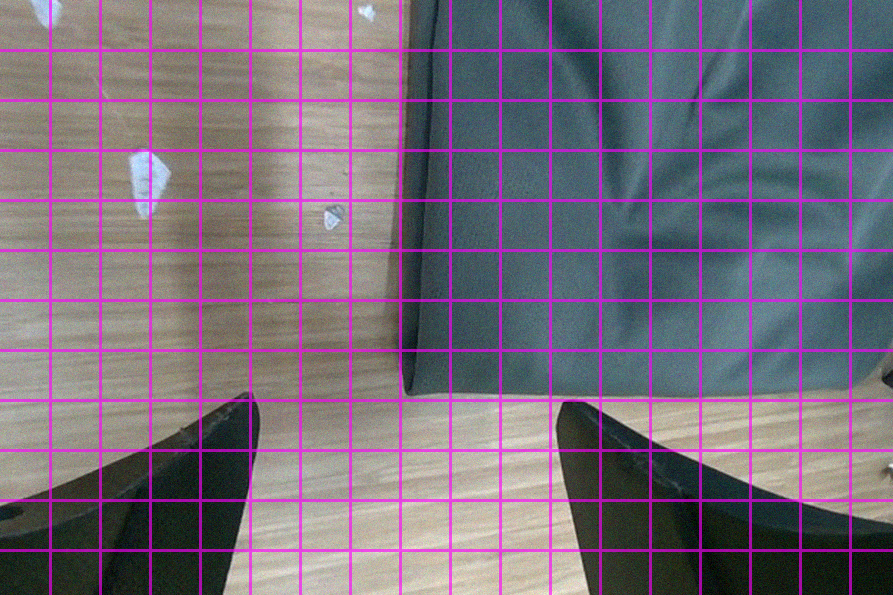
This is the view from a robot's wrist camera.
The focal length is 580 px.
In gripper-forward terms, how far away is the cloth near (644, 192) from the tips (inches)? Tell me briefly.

2.6in.

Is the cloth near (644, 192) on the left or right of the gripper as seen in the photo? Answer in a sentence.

The answer is right.

